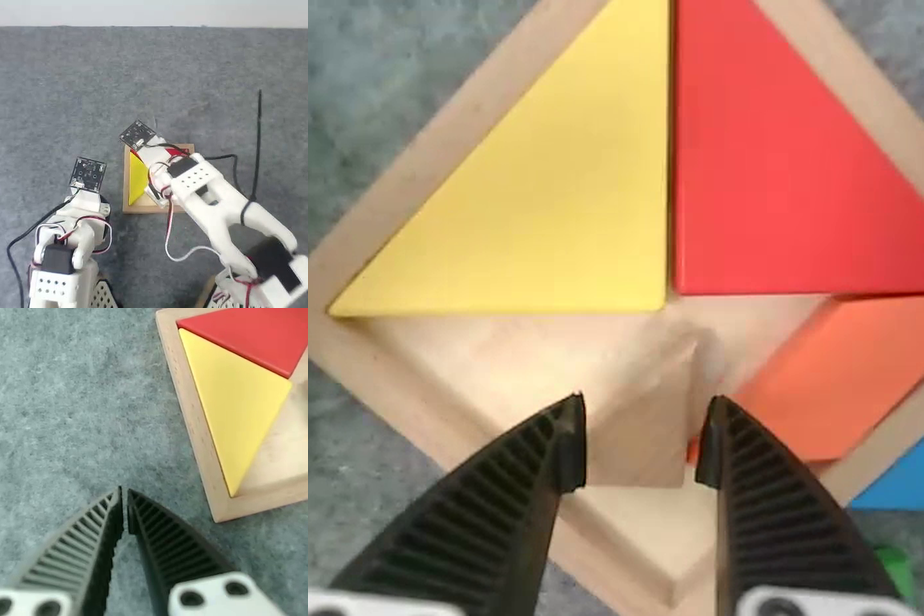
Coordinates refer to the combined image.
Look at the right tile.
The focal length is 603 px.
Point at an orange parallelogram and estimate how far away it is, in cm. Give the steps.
Pixel: (845, 374)
Edge pixels: (824, 304), (910, 391)
Apparent size = √((910 − 824)² + (391 − 304)²) = 122 px
Real size ≈ 2.6 cm
Distance from the camera = focal length × real size ÷ apparent size = 603 × 2.6 ÷ 122 = 12.9 cm
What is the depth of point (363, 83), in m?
0.126
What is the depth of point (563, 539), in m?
0.136
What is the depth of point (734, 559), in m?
0.084
